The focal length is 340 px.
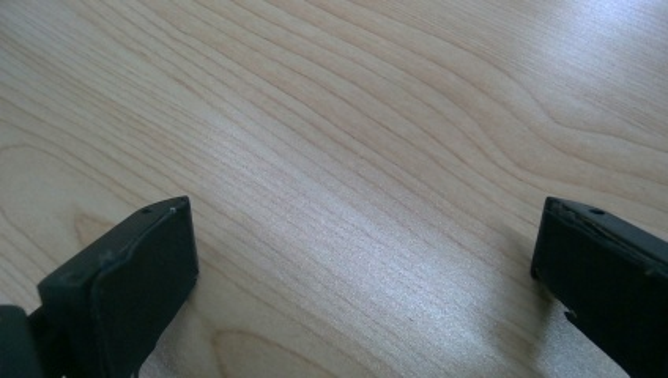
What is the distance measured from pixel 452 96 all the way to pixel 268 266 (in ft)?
0.293

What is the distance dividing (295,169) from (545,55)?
0.110m

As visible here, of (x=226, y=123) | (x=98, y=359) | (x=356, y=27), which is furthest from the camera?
(x=356, y=27)

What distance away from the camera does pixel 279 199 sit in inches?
4.27

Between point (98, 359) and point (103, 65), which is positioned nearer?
point (98, 359)

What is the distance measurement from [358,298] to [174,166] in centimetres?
7.3

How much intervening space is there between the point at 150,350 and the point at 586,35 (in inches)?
7.30

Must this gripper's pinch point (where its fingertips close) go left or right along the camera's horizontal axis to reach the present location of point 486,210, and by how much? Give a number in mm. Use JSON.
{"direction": "right", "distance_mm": 39}

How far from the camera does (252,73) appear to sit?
13.1 centimetres

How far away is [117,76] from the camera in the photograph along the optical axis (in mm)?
131

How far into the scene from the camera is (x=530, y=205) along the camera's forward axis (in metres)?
0.107

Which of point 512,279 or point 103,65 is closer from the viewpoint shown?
point 512,279

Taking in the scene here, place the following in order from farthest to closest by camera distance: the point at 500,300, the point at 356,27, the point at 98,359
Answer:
the point at 356,27, the point at 500,300, the point at 98,359

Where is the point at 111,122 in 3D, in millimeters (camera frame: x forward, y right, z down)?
(121, -79, -24)

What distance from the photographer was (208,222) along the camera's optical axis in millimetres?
105

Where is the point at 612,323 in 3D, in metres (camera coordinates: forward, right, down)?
(0.066, 0.054, 0.026)

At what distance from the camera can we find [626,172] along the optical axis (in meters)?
0.113

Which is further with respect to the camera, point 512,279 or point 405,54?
point 405,54

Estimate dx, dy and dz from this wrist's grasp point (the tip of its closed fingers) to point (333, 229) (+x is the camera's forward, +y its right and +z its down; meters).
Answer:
(-0.008, -0.009, 0.004)

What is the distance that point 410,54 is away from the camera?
0.136 m

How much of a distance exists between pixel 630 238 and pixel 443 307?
46mm

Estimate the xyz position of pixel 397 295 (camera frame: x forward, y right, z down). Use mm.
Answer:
(96, 18, 30)

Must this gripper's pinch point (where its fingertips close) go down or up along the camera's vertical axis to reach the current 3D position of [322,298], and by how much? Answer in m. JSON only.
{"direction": "down", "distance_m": 0.022}

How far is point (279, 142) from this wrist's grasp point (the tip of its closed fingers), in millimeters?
37

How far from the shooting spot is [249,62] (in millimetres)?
134

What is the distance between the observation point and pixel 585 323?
7.2cm
